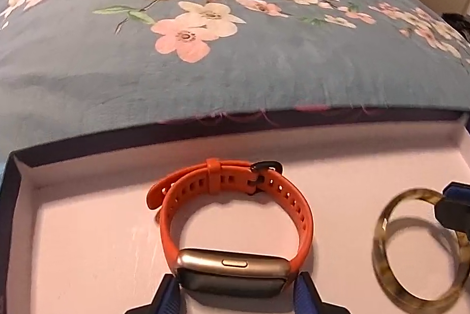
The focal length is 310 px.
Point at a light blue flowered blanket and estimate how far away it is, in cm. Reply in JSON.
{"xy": [187, 5], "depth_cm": 37.9}
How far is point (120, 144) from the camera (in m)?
0.15
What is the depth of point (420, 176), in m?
0.18
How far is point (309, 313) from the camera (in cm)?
10.2
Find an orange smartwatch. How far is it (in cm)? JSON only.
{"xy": [213, 272], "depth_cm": 11.8}
